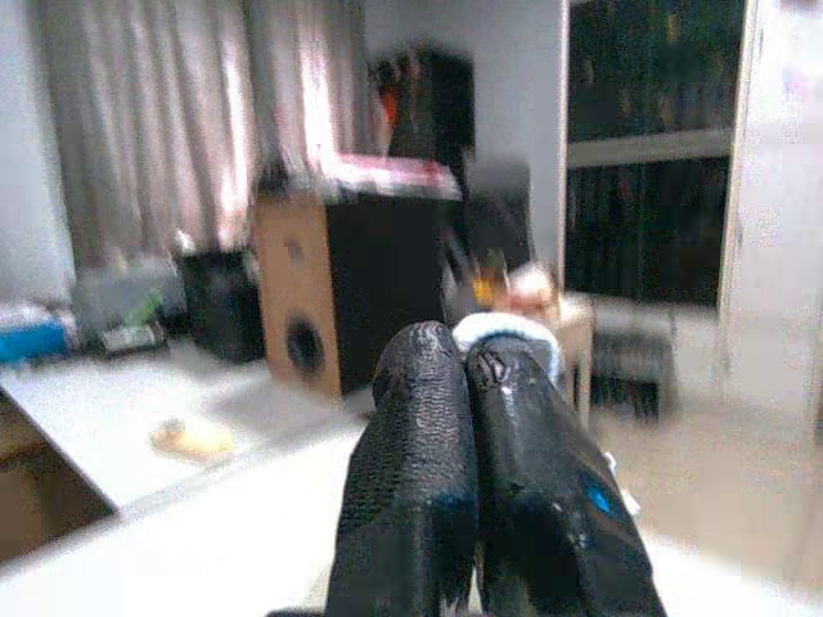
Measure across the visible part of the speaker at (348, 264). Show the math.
Real size ≈ 33.3 cm
Endpoints: (341, 395), (352, 191)
Size in the image = √((352 − 341)² + (395 − 191)²) = 204 px
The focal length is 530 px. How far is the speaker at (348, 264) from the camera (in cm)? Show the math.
Depth = focal length × real size / size in the image = 530 × 33.3 / 204 = 86.5 cm
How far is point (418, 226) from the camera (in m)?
0.945
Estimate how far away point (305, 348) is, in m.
0.914
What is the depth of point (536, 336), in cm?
9.5
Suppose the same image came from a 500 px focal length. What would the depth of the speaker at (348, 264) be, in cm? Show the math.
Depth = focal length × real size / size in the image = 500 × 33.3 / 204 = 81.6 cm
